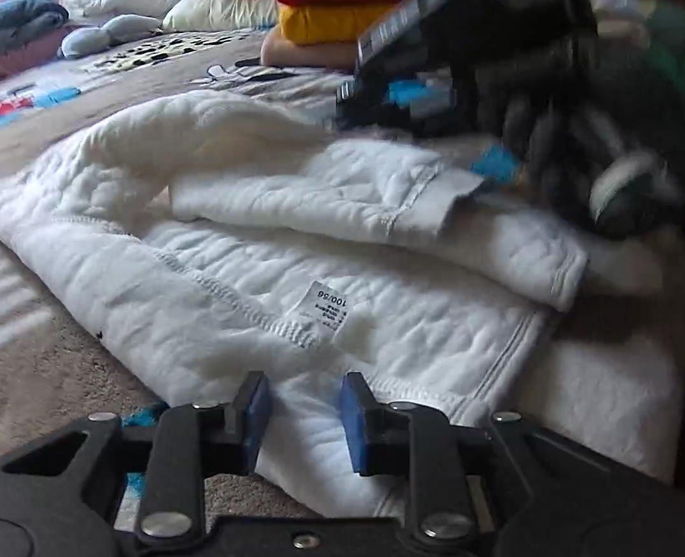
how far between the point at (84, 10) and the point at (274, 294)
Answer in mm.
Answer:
Just about 1321 mm.
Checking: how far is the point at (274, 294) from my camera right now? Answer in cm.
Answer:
It's roughly 19.1 cm from the lens.
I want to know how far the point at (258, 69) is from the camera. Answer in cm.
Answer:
The depth is 56.1 cm.
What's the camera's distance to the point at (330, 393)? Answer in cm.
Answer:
Roughly 14.9 cm from the viewpoint.
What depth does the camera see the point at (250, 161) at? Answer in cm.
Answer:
The point at (250, 161) sits about 24.6 cm away.
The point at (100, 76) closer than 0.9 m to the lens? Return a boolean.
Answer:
True
